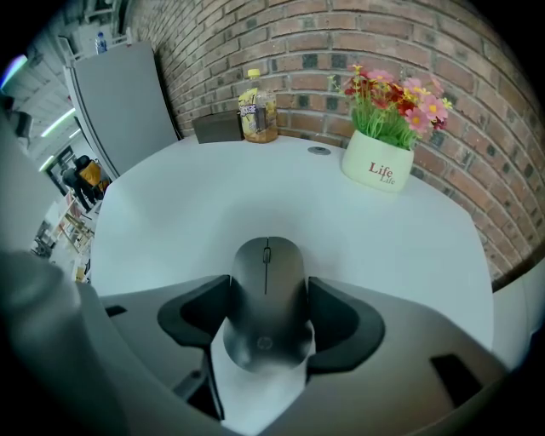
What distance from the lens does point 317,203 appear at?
0.569 feet

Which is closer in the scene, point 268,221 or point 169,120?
point 268,221

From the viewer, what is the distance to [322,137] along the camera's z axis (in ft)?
1.154

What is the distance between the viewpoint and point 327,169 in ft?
0.765

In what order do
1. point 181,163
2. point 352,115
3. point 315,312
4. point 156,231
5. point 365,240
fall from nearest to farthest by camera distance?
point 315,312 → point 365,240 → point 156,231 → point 352,115 → point 181,163

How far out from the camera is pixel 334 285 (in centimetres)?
6.8

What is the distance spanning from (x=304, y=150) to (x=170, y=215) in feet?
1.061

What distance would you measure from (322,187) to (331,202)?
0.114 feet

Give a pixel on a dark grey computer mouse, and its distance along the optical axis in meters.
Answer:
(265, 298), 0.072 meters

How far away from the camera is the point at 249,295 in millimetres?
75

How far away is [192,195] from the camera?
20.6 cm

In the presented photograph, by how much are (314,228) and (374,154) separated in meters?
0.156

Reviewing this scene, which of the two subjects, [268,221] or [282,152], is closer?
[268,221]

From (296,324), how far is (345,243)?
0.098 metres

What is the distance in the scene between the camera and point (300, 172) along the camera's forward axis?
0.230 meters

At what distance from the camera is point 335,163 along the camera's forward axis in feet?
0.827

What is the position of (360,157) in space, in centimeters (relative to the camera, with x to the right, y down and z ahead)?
(14.8, -9.5, 17.9)

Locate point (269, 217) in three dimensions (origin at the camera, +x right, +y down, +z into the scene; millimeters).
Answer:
(-3, 3, 161)
